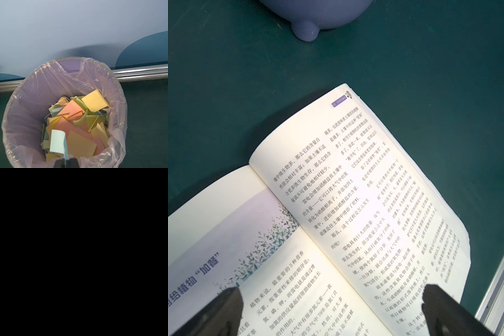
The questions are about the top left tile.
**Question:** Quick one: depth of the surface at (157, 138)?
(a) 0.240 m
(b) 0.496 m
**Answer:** (b)

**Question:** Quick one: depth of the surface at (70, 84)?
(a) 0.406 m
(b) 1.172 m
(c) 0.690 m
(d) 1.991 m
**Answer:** (a)

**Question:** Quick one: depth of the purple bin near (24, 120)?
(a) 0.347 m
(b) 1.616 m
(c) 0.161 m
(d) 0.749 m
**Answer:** (a)

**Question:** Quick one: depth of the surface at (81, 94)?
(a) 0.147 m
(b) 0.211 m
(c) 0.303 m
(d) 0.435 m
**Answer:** (d)

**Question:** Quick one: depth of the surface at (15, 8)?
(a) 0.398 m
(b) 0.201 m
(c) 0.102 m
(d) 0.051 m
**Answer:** (a)

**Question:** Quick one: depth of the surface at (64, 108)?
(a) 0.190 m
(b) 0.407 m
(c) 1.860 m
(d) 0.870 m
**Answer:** (b)

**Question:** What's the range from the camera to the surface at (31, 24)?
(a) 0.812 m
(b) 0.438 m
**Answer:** (b)

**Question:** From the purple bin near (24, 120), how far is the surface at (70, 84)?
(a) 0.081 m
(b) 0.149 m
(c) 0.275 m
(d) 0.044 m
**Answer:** (b)

